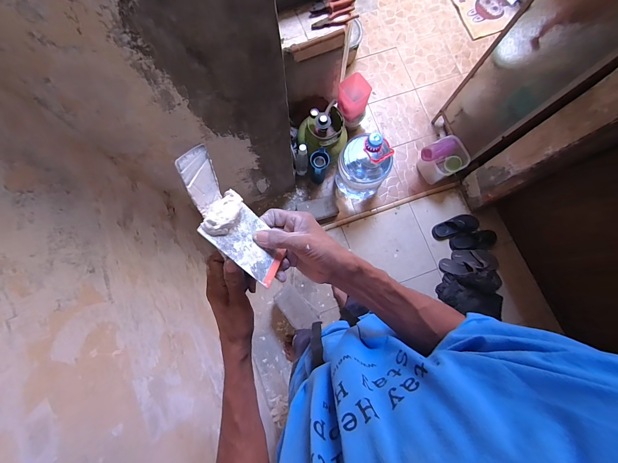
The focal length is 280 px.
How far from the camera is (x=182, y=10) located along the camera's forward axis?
0.469 meters

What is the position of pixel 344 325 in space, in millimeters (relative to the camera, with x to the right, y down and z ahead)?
(79, 207, 611)

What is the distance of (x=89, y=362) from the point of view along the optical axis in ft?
1.526

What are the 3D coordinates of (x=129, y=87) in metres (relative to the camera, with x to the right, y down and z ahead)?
(-0.366, -0.294, 0.565)

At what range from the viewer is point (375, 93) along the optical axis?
1.640m

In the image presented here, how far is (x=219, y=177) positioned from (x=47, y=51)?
2.073ft

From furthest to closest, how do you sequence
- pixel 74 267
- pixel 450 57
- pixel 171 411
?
pixel 450 57 > pixel 171 411 > pixel 74 267

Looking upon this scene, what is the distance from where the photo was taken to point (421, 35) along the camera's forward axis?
1780 millimetres

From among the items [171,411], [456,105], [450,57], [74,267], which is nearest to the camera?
[74,267]

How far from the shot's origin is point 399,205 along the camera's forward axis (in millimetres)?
1539

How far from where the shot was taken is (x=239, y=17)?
1.696 ft

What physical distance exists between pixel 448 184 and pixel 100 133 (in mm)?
1566

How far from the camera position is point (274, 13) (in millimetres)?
537

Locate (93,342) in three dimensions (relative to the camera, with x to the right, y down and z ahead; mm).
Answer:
(-380, 196, 488)

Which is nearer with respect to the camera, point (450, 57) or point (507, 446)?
point (507, 446)

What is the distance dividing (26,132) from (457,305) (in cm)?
169.0

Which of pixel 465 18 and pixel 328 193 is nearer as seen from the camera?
pixel 328 193

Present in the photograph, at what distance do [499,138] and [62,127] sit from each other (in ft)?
4.872

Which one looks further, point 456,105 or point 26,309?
point 456,105

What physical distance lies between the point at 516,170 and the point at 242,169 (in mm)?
1143

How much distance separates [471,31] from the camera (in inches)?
70.53

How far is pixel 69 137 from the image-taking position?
1.892 ft

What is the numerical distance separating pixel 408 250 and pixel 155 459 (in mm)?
1313
